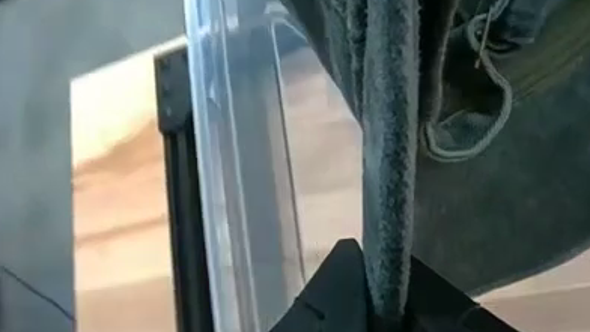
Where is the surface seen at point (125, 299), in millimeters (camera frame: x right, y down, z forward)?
(-133, 106, 394)

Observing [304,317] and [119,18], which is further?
[119,18]

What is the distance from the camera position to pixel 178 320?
1.180 feet

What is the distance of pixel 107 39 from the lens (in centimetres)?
184.2

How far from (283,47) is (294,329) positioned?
303mm

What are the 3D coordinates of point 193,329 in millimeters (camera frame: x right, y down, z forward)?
(-71, 116, 347)

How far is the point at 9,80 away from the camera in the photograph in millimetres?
2084

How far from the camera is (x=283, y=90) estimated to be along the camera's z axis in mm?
346

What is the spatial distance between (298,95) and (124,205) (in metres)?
0.18

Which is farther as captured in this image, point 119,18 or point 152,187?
point 119,18

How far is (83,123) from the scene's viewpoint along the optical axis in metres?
0.45

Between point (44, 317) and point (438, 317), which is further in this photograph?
point (44, 317)

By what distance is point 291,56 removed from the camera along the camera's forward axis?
0.35 m

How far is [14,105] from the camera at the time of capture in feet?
6.68

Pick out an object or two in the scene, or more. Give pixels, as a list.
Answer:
- dark grey-green fabric hat (509, 101)

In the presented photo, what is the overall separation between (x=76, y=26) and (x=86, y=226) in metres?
1.75

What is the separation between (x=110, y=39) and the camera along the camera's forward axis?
6.015 ft

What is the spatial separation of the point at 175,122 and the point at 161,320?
151 mm
